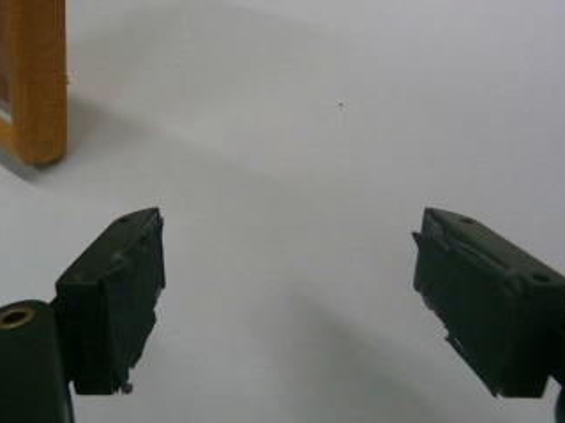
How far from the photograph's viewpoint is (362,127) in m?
0.20

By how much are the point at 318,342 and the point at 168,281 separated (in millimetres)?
61

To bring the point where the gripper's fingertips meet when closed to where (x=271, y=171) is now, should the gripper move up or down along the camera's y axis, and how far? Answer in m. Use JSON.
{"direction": "up", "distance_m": 0.025}

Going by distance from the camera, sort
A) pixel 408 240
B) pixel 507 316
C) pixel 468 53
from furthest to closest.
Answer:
pixel 468 53 → pixel 408 240 → pixel 507 316

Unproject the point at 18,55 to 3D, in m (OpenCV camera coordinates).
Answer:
(-0.110, -0.065, 0.151)

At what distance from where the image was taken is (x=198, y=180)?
179 millimetres

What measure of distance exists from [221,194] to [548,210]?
144 mm

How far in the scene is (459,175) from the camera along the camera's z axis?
0.607ft

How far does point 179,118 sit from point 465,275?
169 millimetres

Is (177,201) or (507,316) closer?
(507,316)

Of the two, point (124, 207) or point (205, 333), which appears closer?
point (205, 333)

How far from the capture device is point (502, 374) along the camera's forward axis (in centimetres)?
7.3

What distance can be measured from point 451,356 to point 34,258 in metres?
0.16

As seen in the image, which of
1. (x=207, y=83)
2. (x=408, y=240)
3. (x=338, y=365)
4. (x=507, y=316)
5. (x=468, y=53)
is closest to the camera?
(x=507, y=316)

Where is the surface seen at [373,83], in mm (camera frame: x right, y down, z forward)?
(53, -75, 229)

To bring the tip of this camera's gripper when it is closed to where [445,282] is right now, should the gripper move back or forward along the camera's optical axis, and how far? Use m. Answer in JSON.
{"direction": "back", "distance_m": 0.025}

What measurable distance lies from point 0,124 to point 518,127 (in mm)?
259

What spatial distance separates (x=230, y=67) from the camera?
0.779 ft

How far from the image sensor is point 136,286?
0.256ft

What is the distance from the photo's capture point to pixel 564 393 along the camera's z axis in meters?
0.07

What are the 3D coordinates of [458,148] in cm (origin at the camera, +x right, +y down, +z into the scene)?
(8.7, -3.1, 19.6)

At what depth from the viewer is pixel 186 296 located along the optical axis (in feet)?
0.47

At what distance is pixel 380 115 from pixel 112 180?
0.14m

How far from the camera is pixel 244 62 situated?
0.791ft

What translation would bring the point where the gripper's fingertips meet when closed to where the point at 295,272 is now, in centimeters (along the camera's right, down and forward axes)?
(0.4, 1.7, 3.9)

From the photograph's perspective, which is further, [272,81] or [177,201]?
[272,81]

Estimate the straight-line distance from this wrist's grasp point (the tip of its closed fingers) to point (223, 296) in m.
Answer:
0.05
